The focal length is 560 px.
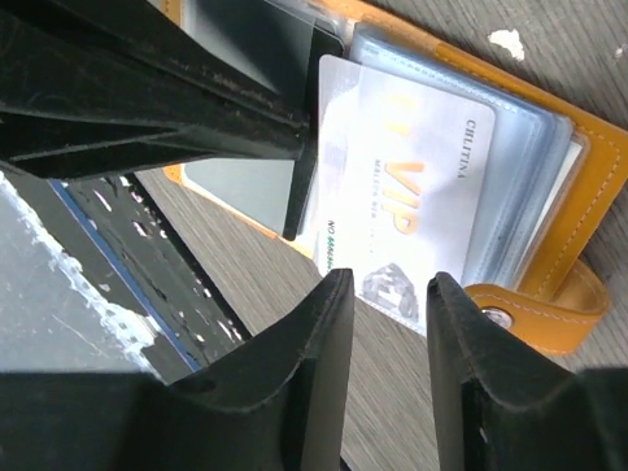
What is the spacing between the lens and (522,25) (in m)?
0.130

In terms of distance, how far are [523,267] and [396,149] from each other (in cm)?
5.0

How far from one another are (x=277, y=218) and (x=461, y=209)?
3.21 inches

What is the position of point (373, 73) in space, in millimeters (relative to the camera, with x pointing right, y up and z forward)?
(16, 44, 150)

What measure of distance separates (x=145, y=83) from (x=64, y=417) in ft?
0.388

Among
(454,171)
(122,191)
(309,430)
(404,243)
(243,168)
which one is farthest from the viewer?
(122,191)

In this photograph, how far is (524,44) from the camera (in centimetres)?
13.2

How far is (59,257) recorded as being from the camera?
0.372 m

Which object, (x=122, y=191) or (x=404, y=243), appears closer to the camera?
(x=404, y=243)

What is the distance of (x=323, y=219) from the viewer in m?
0.191

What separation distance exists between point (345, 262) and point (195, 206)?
0.093m

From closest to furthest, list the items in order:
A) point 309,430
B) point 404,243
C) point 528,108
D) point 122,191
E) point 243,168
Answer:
point 309,430 → point 528,108 → point 404,243 → point 243,168 → point 122,191

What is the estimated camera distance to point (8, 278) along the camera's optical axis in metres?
0.453

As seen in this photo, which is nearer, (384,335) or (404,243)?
(404,243)

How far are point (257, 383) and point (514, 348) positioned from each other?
1.62 inches

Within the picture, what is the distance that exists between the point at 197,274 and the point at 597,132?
211 millimetres

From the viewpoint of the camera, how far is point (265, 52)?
17.5cm

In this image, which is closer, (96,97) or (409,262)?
(96,97)

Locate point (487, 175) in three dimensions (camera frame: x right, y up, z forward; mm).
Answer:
(46, 16, 143)

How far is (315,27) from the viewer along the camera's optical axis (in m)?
0.160

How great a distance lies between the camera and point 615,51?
0.393ft

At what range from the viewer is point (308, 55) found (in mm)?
167

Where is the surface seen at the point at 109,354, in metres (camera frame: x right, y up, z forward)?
(-0.137, -0.081, 0.410)
